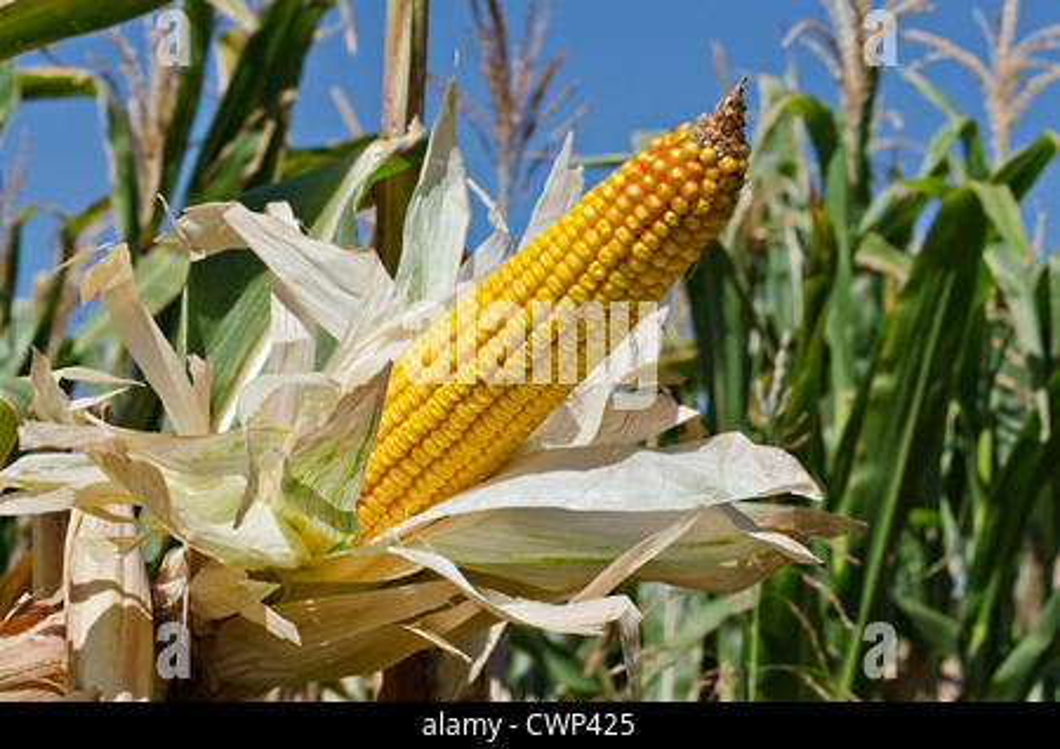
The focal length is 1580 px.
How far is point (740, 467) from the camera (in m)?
0.492
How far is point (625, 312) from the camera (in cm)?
46.9
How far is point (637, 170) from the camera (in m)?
0.455
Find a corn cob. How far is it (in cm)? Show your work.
Pixel: (542, 309)
Endpoints: (359, 540), (740, 83)
Size in pixels = sqrt((740 - 359)**2 + (540 - 83)**2) = 595 px
Actual size ~ 18.0 cm
Distance = focal length * actual size / size in pixels = 1580 * 18.0 / 595 = 47.8 cm
